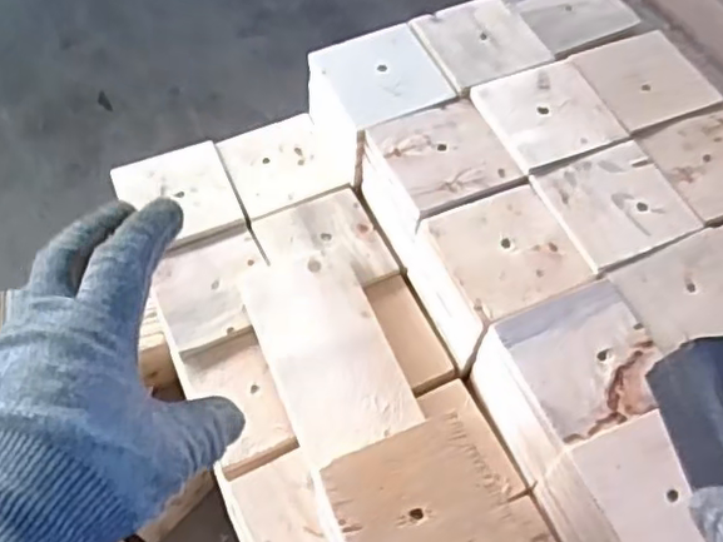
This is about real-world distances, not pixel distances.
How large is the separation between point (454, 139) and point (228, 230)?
19.3 cm

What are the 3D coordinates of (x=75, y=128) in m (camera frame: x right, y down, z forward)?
(-0.398, -0.199, 1.070)

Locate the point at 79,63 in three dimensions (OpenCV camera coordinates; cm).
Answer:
(-41.8, -30.8, 113.8)

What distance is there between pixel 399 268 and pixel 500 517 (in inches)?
9.66

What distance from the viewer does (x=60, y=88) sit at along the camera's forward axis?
3.655 feet

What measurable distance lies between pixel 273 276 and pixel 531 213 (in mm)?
198

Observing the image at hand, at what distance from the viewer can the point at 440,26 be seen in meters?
0.645

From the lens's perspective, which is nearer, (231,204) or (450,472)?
(450,472)

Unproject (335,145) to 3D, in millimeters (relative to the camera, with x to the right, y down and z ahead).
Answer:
(-23, -108, 664)

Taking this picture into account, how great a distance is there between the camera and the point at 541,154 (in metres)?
0.573

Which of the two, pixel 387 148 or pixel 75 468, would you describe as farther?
pixel 387 148

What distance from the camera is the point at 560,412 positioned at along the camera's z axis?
469mm

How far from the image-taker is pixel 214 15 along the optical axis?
1.189m

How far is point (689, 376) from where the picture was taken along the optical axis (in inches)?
13.19

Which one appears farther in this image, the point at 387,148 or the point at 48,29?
the point at 48,29

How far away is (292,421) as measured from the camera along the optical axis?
53.1 centimetres

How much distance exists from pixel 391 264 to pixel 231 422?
0.283 metres

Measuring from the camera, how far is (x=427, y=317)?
1.944 ft

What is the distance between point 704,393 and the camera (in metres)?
0.330

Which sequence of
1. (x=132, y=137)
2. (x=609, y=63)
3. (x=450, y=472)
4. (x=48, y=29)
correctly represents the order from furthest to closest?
(x=48, y=29)
(x=132, y=137)
(x=609, y=63)
(x=450, y=472)

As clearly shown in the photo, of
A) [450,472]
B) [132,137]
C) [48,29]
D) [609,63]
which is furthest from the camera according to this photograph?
[48,29]

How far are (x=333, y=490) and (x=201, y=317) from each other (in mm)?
215

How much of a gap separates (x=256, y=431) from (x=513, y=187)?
25.3cm
